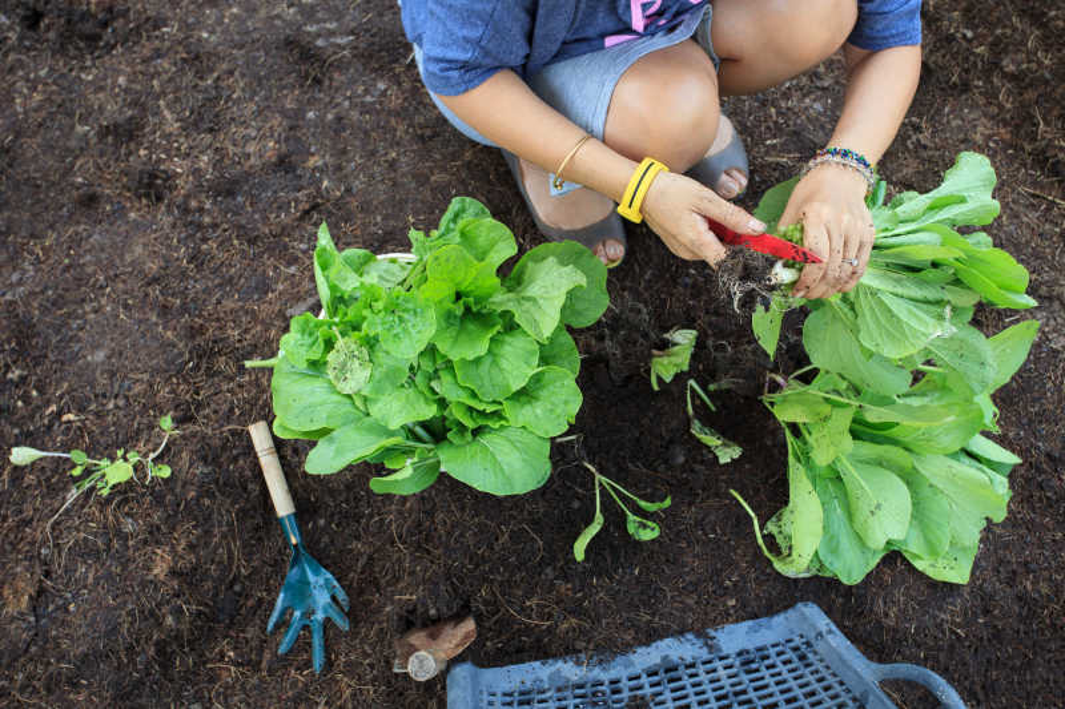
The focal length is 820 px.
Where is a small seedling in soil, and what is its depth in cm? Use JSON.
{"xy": [101, 466], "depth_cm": 105.5}
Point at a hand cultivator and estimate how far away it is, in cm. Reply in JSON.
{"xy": [304, 568], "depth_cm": 102.1}
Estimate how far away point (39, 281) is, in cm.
114.6
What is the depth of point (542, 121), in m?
0.853
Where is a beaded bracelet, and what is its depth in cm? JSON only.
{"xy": [844, 161], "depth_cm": 85.8}
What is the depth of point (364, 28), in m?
1.266
